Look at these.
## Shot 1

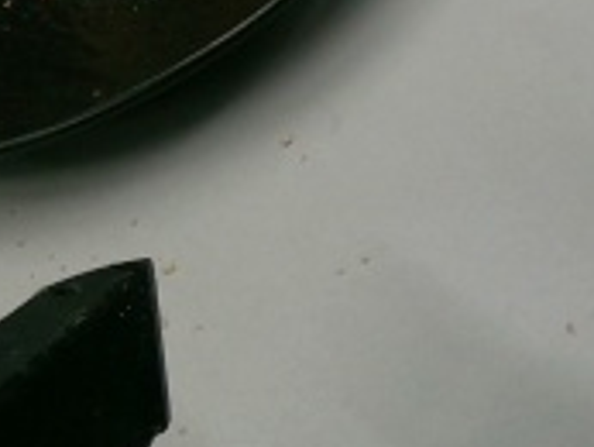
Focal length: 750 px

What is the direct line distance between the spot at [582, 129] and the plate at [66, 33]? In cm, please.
About 14.5 cm apart.
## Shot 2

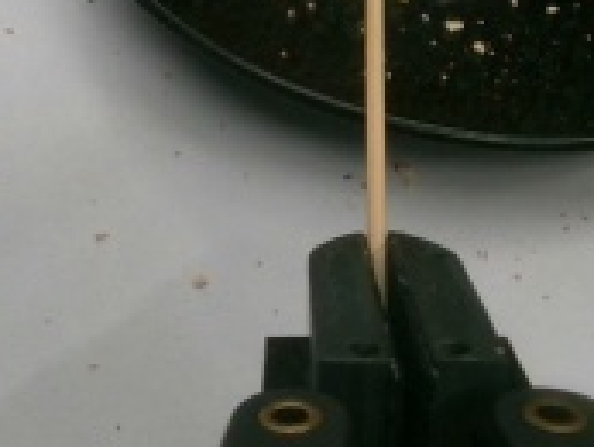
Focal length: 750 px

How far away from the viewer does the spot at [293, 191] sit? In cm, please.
Close to 17.2 cm.
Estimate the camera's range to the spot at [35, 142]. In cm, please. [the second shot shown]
The spot at [35, 142] sits about 17.3 cm away.
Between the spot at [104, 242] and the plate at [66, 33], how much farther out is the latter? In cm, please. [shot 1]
Close to 3.9 cm.
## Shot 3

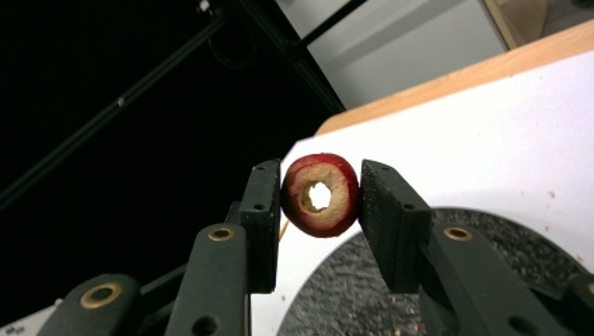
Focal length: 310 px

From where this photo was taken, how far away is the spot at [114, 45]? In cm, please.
About 121.7 cm from the camera.
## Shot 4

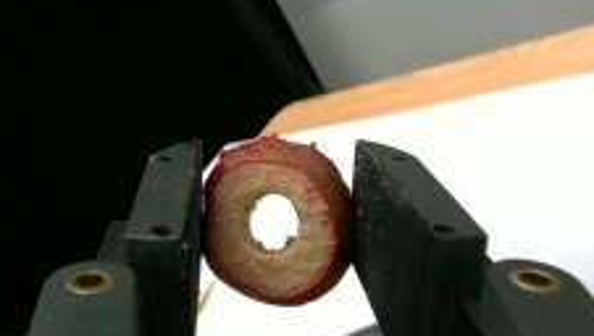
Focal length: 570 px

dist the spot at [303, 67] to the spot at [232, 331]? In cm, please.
Roughly 155.9 cm.
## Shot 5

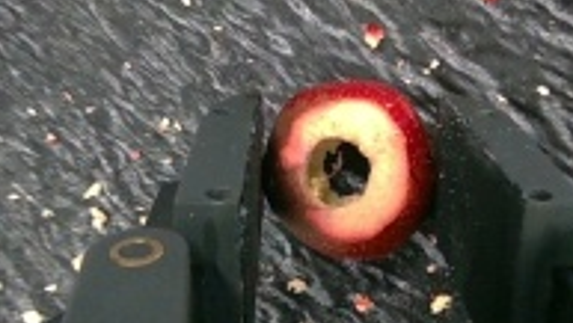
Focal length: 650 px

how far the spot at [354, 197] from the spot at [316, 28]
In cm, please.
Just about 3.6 cm.
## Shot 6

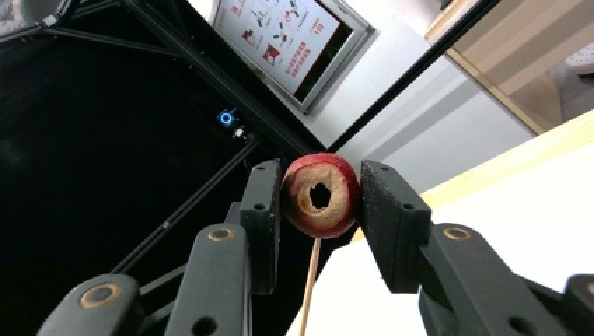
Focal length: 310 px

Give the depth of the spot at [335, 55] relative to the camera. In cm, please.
The spot at [335, 55] sits about 157.6 cm away.
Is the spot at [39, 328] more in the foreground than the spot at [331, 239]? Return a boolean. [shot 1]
True
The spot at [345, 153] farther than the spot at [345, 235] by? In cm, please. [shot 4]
Approximately 36.8 cm.
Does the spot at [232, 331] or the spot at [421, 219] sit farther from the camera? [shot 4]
The spot at [232, 331] is farther.
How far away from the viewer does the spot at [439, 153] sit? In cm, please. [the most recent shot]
Somewhere near 155.6 cm.
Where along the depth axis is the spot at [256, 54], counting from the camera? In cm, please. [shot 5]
It's 12.7 cm away.
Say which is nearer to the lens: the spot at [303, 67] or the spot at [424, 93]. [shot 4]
The spot at [424, 93] is nearer.
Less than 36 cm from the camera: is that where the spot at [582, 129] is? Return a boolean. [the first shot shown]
True
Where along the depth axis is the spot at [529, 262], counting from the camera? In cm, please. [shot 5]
7.2 cm, roughly.
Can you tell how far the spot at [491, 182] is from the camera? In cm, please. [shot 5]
7.9 cm, roughly.
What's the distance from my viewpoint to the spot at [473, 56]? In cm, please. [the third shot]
It's 137.3 cm away.
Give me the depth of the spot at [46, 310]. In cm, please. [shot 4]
6.1 cm from the camera.
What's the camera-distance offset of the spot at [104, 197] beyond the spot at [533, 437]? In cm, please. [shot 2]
Looks like 10.0 cm.
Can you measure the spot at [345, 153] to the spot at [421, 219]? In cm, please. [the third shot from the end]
Just about 39.6 cm.
